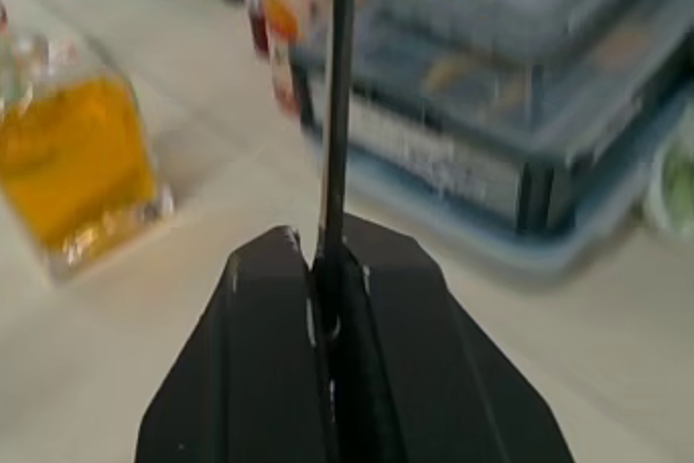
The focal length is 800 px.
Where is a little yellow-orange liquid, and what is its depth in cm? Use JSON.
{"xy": [65, 153], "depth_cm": 42.9}
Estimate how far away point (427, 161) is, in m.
0.423
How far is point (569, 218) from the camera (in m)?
0.408
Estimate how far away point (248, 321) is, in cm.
7.1
